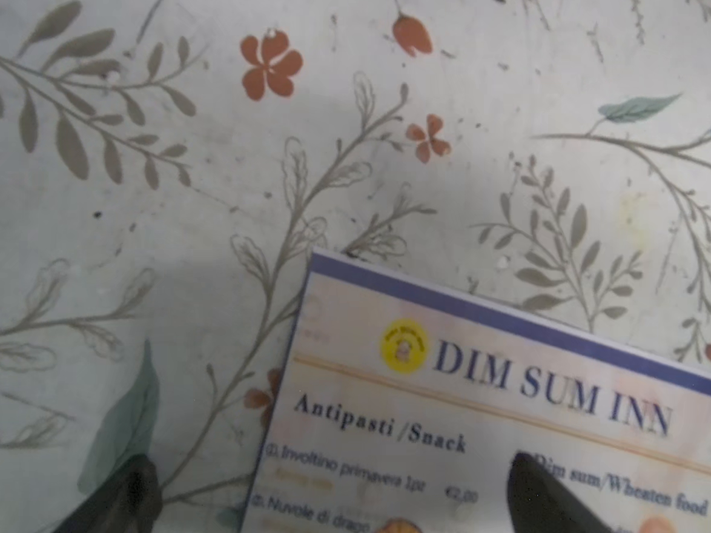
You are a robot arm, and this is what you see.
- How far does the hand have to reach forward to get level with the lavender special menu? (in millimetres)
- about 19mm
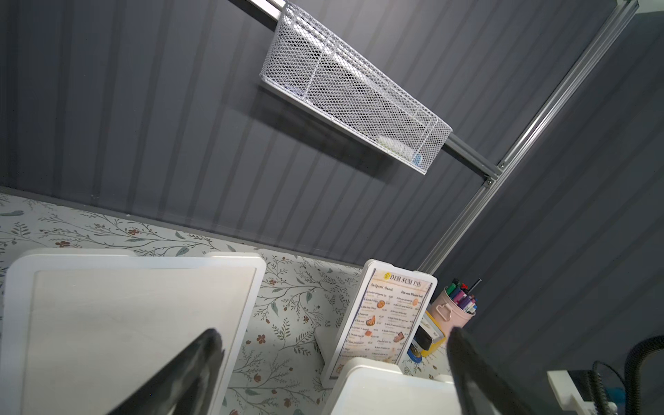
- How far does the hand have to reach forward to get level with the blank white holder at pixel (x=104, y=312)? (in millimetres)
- about 53mm
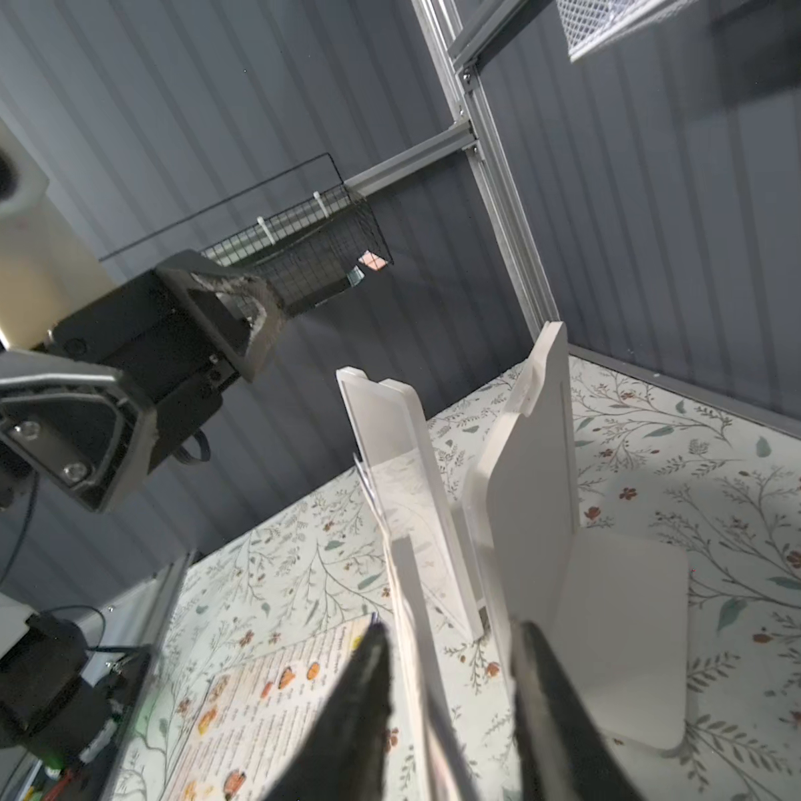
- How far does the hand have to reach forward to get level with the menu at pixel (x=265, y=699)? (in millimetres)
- about 197mm
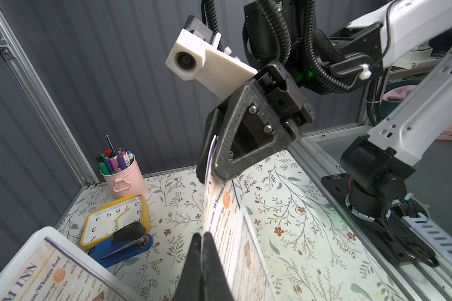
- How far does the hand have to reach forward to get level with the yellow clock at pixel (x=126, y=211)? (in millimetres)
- about 272mm
